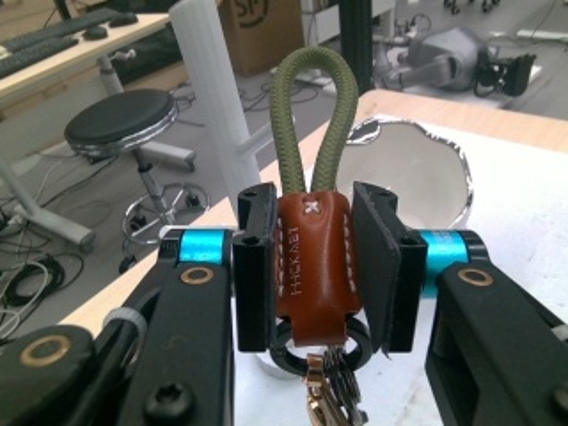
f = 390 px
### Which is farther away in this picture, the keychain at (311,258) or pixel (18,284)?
Pixel (18,284) is further.

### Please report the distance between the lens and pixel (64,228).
57.1 inches from the camera.

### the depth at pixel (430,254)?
It's roughly 3.3 inches from the lens.

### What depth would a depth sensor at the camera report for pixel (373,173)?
14.4 inches.

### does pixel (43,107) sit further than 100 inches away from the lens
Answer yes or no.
no

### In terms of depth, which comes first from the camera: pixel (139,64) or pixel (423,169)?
Going with pixel (423,169).

